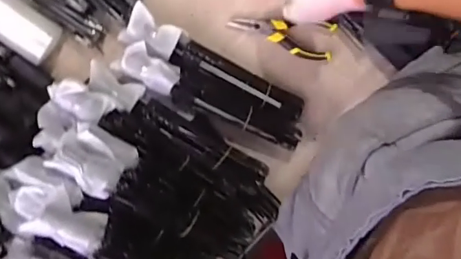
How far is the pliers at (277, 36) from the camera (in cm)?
70.1
